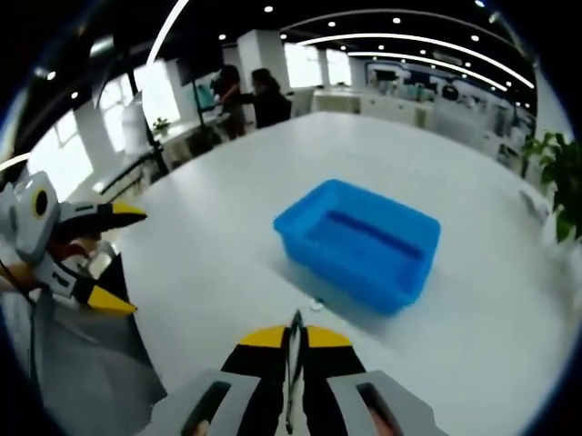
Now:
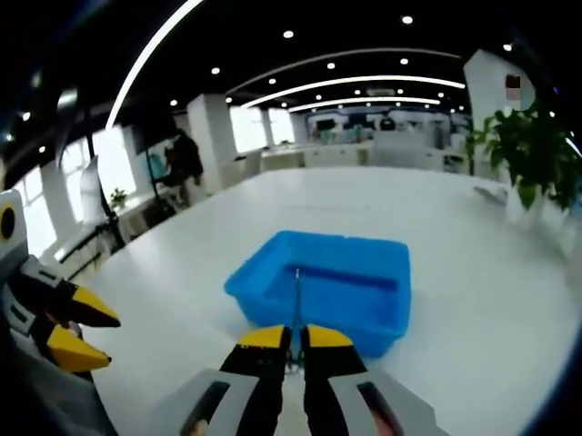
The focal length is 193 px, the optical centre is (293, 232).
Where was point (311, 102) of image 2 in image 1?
[372, 50]
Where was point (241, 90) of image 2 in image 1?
[297, 28]
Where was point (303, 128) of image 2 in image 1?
[361, 73]
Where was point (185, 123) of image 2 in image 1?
[234, 56]
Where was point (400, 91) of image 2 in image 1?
[468, 64]
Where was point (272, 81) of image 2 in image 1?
[331, 24]
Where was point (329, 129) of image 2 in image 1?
[389, 80]
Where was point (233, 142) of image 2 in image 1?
[286, 77]
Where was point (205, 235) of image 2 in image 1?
[254, 169]
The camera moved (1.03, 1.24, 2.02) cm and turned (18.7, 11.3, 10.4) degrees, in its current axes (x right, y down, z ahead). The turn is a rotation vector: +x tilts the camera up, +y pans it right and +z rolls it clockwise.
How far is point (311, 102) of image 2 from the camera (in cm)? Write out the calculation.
Match in image 1: (372, 50)
Lens distortion: too large to triangulate
Estimated depth ≈ 467.2 cm
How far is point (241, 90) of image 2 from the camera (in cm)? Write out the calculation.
Match in image 1: (297, 28)
Lens distortion: too large to triangulate
Estimated depth ≈ 338.8 cm
